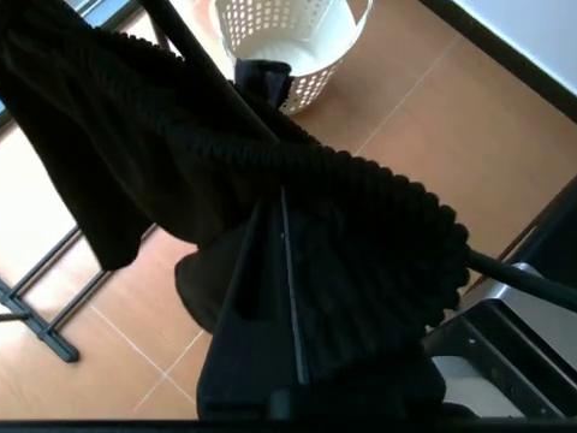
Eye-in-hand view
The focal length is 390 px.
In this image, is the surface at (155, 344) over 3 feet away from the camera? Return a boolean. true
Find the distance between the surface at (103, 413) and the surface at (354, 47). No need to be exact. 5 feet
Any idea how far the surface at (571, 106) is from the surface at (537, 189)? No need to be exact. 1 foot
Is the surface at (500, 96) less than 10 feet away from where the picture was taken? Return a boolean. true
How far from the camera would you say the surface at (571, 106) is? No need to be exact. 5 feet
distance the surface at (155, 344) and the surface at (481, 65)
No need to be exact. 5 feet
